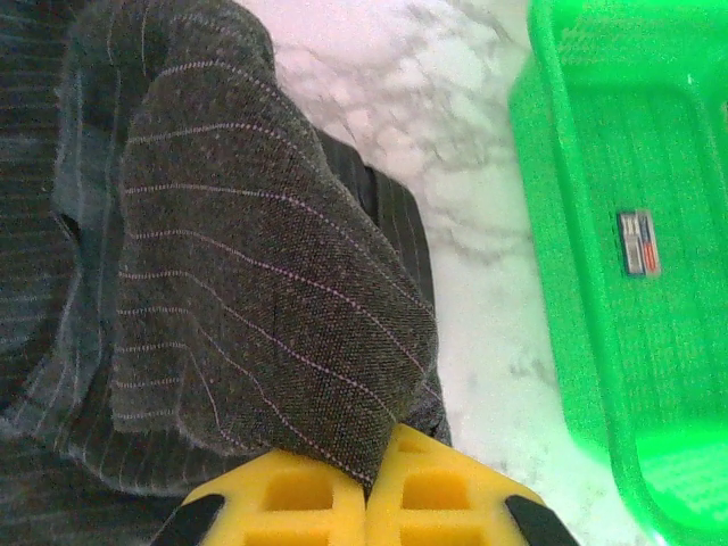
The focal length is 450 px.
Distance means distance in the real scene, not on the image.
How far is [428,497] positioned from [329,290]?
3.7 cm

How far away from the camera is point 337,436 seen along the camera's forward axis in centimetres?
7.3

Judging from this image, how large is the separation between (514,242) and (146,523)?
1.015 ft

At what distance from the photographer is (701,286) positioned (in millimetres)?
374

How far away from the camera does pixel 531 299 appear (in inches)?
13.54

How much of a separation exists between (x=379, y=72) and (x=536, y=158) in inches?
5.37

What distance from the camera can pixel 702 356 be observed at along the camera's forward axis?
36.5 centimetres

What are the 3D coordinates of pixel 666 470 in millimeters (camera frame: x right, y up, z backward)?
(213, -137, -313)

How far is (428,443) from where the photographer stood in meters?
0.08

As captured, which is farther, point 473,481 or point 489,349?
point 489,349

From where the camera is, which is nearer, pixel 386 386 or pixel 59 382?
pixel 386 386

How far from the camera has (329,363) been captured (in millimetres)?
75

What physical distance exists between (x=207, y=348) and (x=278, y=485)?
35 millimetres

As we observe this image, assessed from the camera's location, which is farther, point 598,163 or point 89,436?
point 598,163

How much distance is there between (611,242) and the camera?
36.3 cm

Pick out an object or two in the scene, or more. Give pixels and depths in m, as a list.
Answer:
- dark striped shirt (262, 307): 0.080 m

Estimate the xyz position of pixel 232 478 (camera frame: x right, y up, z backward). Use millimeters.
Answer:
(-20, -31, -68)

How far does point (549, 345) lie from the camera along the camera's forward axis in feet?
1.12
